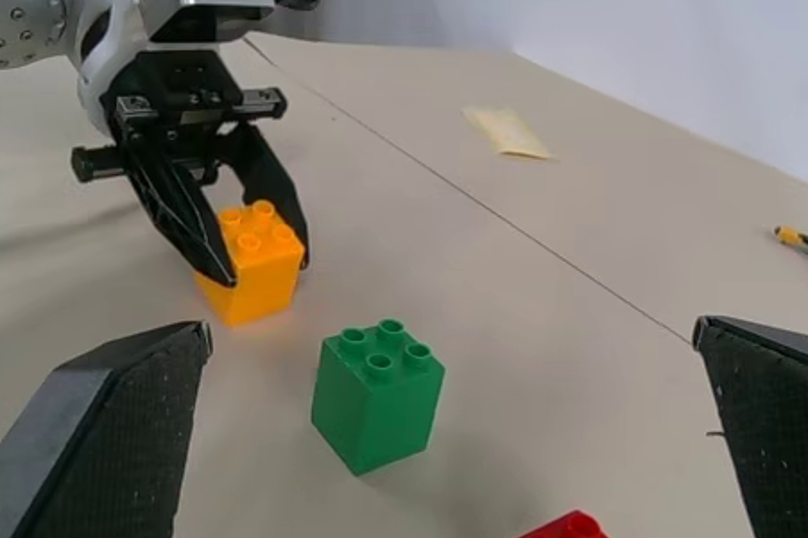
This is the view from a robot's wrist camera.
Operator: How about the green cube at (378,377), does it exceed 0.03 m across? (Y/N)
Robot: Y
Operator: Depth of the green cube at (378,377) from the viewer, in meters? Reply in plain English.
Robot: Roughly 0.224 m from the viewpoint.
